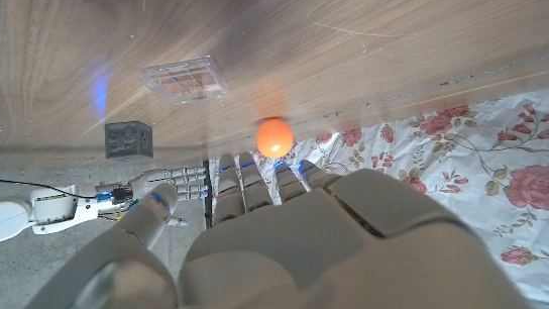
| point (204, 200)/point (44, 111) closer to camera | point (44, 111) |
| farther from viewpoint point (337, 145) vs point (207, 142) | point (337, 145) |
| distance from camera to point (183, 22) (metres) | 0.151 |
| lens-to-point (210, 128) distance (metres) | 0.475 |
| point (520, 72) camera range (metres) | 0.380 |
| distance from point (44, 111) to point (520, 72) (metres) | 0.678 |
